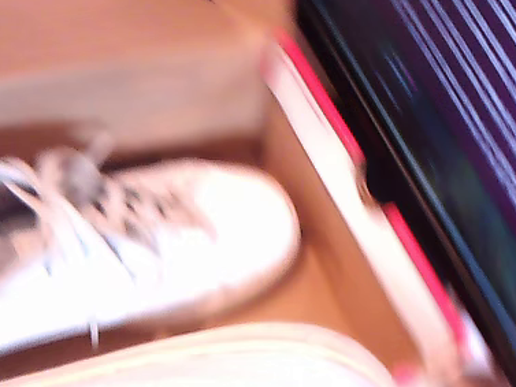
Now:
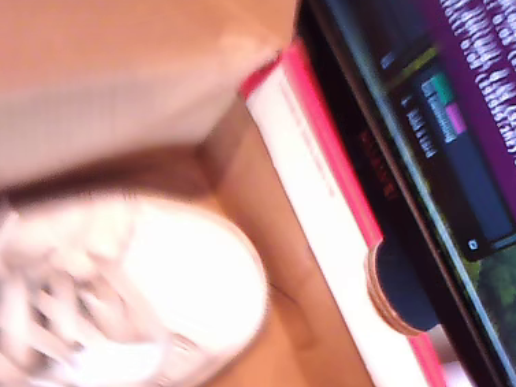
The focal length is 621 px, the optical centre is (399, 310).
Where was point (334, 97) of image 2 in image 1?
[335, 82]
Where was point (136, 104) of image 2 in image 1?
[198, 91]
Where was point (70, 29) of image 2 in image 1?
[155, 40]
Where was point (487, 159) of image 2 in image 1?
[432, 98]
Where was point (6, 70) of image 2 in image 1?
[114, 57]
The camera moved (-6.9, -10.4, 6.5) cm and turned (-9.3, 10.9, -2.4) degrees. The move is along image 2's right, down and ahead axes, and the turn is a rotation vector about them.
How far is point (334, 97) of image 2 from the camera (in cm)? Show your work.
Match in image 1: (335, 82)
Lens distortion: small
With the camera's turn undone = (335, 82) rotated by (9.3, -10.9, 2.4) degrees = (214, -59)
Disparity in y = -59 − 97 = -156 px
Pixels from centre = -59 − 310 = -369 px
Depth = (focal length × move down − pixels from centre × move ahead) / disparity = (621 × (-10.4) − (-369) × 6.5) / (-156) = (-6458.4 − (-2398.5)) / (-156) = -4059.9 / (-156) = 26.0 cm
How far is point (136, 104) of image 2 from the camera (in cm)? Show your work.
Match in image 1: (198, 91)
Lens distortion: small
With the camera's turn undone = (198, 91) rotated by (9.3, -10.9, 2.4) degrees = (47, -70)
Disparity in y = -70 − 104 = -174 px
Pixels from centre = -70 − 310 = -380 px
Depth = (focal length × move down − pixels from centre × move ahead) / disparity = (621 × (-10.4) − (-380) × 6.5) / (-174) = (-6458.4 − (-2470)) / (-174) = -3988.4 / (-174) = 22.9 cm
